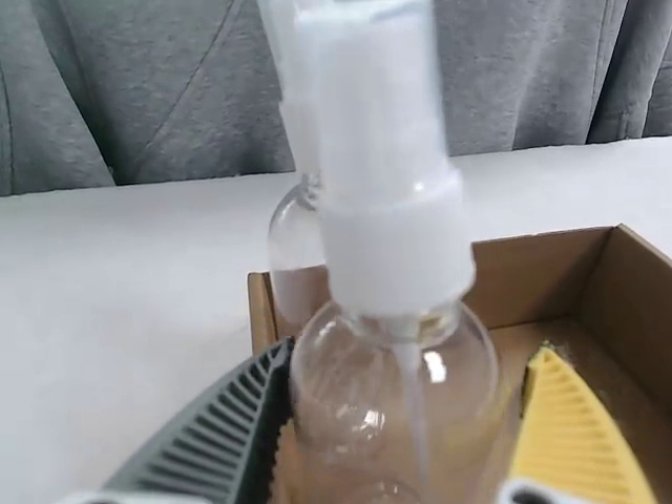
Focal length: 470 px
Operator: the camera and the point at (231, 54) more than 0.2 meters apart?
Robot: yes
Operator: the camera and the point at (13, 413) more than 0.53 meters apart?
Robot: no
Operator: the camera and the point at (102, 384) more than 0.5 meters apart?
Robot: no
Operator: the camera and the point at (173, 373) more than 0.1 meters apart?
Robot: yes
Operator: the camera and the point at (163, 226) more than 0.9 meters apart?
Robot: no
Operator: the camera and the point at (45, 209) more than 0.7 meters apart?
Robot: no
